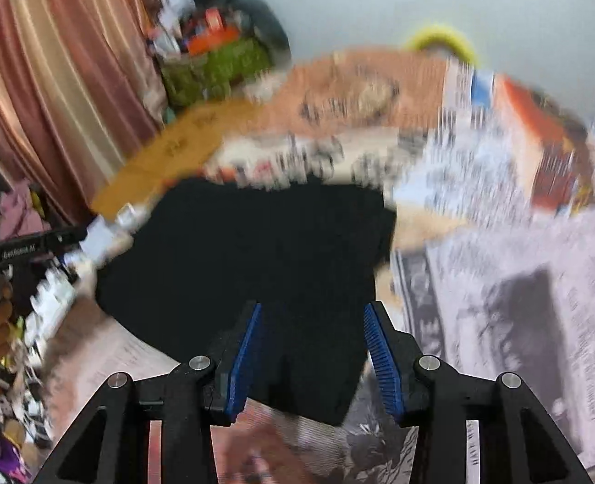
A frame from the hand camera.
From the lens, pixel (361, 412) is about 141mm away.
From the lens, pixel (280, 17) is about 1242mm away.
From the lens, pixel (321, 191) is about 258mm away.
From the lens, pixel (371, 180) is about 301mm away.
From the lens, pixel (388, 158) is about 338mm away.
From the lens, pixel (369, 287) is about 193mm away.
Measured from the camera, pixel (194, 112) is 830mm away.
